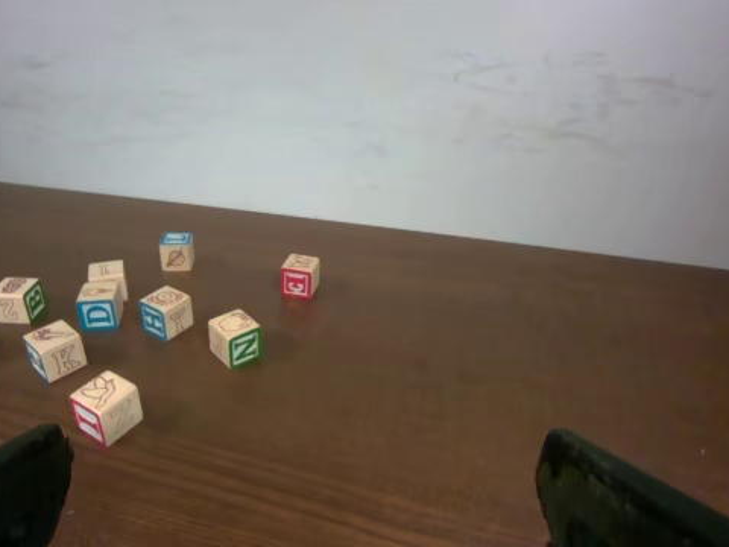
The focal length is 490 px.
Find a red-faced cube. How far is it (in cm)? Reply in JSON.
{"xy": [299, 268], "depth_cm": 46.2}
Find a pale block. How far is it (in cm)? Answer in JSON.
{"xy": [108, 411], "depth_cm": 30.1}
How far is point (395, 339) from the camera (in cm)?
41.8
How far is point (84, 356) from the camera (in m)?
0.372
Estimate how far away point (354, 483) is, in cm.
29.1
